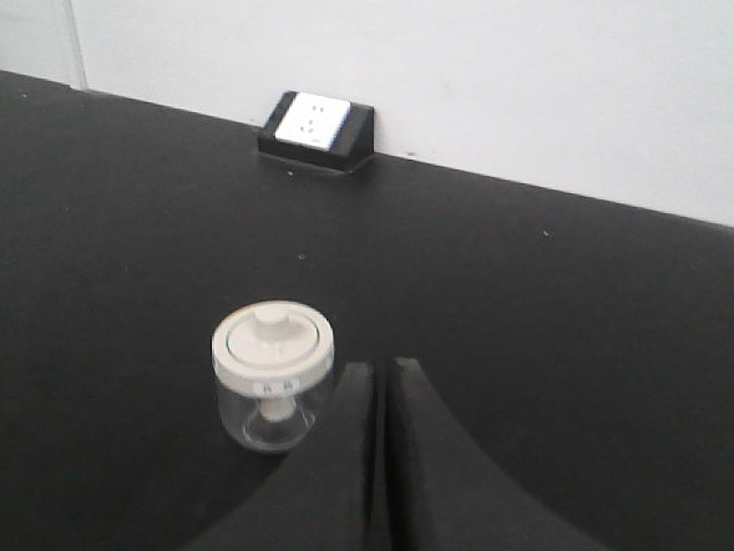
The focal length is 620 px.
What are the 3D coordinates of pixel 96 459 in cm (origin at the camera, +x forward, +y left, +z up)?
(42.9, 18.4, -12.5)

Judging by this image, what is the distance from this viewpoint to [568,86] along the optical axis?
73.9cm

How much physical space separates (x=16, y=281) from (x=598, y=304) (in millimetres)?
562

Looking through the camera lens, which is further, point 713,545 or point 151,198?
point 151,198

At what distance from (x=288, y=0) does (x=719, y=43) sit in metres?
0.540

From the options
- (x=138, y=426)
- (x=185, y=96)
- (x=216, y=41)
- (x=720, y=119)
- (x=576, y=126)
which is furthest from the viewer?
(x=185, y=96)

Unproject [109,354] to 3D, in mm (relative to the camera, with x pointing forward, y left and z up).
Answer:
(518, 214, -65)

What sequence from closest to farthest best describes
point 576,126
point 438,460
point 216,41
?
point 438,460 < point 576,126 < point 216,41

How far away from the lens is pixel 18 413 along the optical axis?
46.3cm

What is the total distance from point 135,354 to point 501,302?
333 mm

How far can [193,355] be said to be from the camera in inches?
20.44

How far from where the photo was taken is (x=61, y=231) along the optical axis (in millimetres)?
684

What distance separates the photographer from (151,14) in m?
0.956

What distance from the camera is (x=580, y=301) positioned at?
59.9 cm

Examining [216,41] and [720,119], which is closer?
[720,119]

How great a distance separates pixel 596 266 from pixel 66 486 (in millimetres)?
523

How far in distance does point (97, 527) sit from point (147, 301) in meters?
0.238

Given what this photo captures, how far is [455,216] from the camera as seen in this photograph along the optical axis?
0.739 metres

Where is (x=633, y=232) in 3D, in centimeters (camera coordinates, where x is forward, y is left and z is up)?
(71.7, -31.2, 5.1)

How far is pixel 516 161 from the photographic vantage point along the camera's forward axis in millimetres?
818

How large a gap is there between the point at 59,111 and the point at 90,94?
9.1 centimetres

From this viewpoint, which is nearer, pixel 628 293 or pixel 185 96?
pixel 628 293

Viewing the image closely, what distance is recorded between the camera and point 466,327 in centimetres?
56.0
